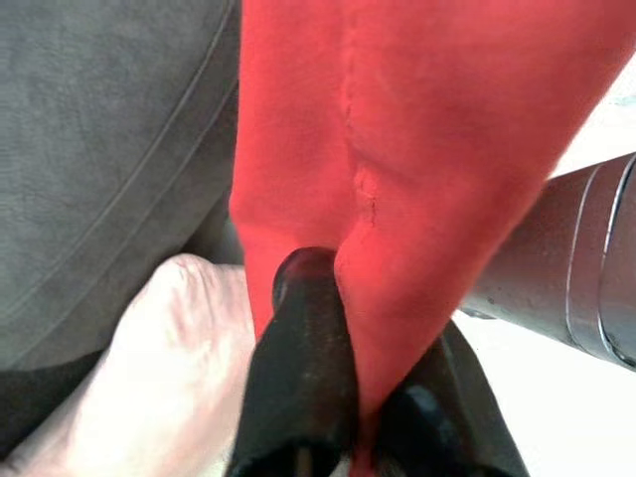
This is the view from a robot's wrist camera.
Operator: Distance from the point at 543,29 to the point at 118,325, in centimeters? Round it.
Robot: 46
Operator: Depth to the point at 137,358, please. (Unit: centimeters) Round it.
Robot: 44
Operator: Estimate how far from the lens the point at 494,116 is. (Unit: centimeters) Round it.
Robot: 7
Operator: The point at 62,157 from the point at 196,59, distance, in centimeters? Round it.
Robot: 14
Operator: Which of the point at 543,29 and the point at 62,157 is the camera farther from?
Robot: point at 62,157
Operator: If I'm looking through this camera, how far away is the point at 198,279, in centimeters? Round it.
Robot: 47
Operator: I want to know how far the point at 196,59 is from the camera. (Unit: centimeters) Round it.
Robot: 34
